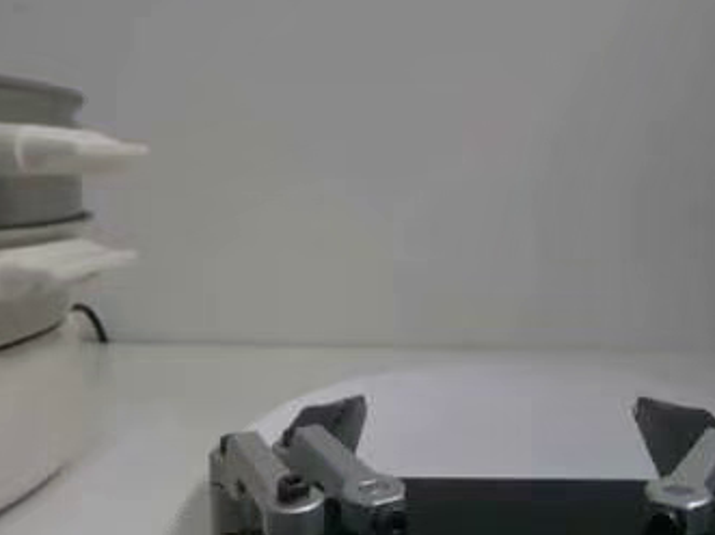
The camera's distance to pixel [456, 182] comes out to 68.3 centimetres.
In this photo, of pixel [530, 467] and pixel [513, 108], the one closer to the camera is pixel [530, 467].
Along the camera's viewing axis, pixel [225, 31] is 69.1 centimetres out.
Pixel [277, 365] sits 66.1 centimetres from the camera.
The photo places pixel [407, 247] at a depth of 70.1 centimetres.
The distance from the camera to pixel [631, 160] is 65.4 centimetres.
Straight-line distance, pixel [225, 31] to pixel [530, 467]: 49.4 centimetres.
